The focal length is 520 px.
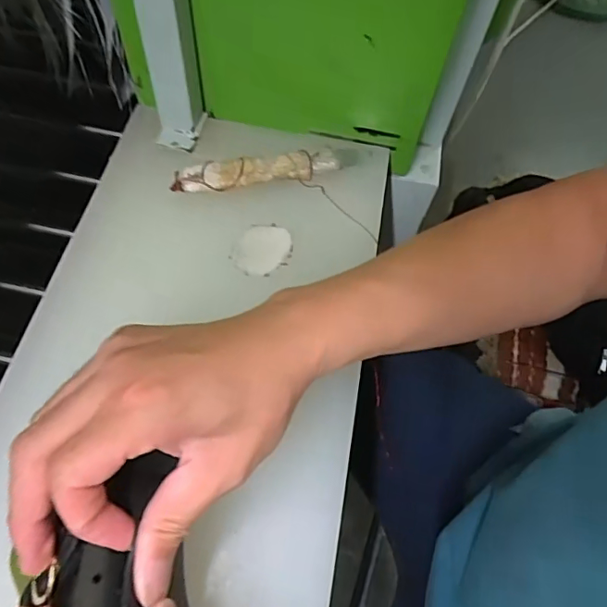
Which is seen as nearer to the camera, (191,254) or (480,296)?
(480,296)

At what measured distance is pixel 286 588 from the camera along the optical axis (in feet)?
1.007

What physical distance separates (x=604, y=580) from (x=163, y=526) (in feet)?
0.688

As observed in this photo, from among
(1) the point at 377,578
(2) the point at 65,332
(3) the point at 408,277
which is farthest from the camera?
(1) the point at 377,578

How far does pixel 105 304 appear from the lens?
0.413 meters

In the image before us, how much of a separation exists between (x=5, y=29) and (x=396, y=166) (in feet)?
1.229

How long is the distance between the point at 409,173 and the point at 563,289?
22.2 cm

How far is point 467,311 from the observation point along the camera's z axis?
1.039ft

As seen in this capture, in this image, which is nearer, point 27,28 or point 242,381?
point 242,381

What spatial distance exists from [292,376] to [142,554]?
0.105 metres

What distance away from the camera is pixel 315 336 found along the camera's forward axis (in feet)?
0.874

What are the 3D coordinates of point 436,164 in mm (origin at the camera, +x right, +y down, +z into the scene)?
(129, -135, 505)

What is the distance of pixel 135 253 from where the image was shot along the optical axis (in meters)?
0.421

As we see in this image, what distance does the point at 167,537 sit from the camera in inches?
9.41

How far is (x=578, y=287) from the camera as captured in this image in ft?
1.066

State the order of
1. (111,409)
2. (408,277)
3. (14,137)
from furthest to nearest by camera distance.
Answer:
(14,137) → (408,277) → (111,409)

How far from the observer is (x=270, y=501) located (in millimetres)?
323

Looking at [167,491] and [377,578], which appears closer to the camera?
[167,491]

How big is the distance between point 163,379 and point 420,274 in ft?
0.525

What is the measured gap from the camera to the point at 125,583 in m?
0.234

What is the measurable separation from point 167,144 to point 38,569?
0.347 m

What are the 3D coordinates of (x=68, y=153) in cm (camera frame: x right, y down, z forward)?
(-25.3, -16.2, 56.2)

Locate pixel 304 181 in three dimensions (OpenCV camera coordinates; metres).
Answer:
(0.001, -0.103, 0.441)
